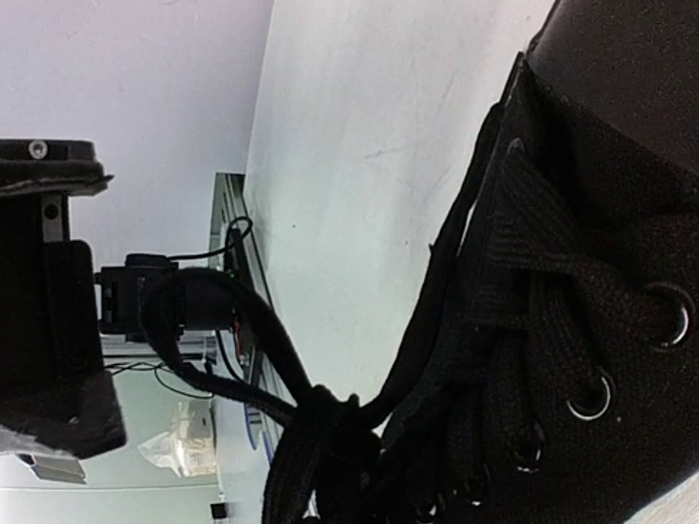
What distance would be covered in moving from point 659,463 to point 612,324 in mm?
24

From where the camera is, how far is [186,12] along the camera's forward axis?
0.483 meters

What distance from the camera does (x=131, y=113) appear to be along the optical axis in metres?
0.538

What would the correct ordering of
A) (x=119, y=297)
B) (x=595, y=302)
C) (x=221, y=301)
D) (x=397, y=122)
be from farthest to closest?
1. (x=221, y=301)
2. (x=119, y=297)
3. (x=397, y=122)
4. (x=595, y=302)

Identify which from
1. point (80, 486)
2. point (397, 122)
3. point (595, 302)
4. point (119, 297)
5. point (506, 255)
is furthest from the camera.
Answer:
point (80, 486)

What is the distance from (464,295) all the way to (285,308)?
326 millimetres

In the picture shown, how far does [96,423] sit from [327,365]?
206 millimetres

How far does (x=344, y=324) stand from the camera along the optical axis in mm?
288

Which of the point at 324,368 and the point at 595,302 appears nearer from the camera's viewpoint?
the point at 595,302

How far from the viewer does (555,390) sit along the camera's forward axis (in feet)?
0.236

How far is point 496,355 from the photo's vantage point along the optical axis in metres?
0.087

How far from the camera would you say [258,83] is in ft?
1.835

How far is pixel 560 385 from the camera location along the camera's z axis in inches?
2.79

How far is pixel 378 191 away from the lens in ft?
0.812

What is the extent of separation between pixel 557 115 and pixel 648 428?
2.17 inches

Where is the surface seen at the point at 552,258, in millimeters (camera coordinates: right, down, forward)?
(32, -1, 74)

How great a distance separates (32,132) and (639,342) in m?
0.641

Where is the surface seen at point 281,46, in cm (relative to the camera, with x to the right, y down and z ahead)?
(-6.6, -21.4, 45.6)

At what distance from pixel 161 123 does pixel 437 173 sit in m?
0.468

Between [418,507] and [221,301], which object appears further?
[221,301]

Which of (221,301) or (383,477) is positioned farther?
(221,301)

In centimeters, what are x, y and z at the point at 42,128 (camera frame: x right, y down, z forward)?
(-37.2, -16.8, 50.7)

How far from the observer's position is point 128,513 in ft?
5.549
